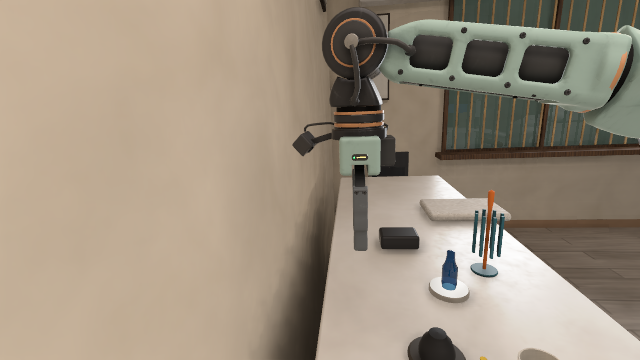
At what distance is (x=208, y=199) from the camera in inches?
17.37

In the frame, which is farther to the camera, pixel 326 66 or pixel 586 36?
pixel 326 66

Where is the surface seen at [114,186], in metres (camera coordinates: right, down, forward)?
(-0.185, 0.006, 0.268)

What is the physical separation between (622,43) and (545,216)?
11.899 feet

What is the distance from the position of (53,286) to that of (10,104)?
126 millimetres

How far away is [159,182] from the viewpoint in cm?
33.0

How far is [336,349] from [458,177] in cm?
293.6

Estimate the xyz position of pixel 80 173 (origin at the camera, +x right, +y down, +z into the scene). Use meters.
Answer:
(-0.189, -0.005, 0.235)

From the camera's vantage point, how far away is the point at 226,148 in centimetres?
50.8

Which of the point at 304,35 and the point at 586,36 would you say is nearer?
the point at 586,36

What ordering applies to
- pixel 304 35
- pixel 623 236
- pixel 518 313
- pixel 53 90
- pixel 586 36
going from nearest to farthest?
pixel 53 90 < pixel 586 36 < pixel 518 313 < pixel 304 35 < pixel 623 236

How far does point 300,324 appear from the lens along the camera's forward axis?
1.153m

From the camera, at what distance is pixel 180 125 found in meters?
0.373

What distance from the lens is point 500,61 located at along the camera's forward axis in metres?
0.303

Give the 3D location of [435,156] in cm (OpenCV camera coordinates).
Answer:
(119.5, -24.3, 307.3)

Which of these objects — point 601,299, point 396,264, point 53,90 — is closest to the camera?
point 53,90

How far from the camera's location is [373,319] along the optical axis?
2.291 feet

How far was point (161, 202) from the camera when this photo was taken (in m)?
0.333

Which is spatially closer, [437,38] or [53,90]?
[53,90]

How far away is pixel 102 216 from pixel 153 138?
102 mm

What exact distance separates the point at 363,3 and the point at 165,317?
2947 millimetres

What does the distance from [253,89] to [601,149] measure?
350.8 cm

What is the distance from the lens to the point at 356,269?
0.912 m
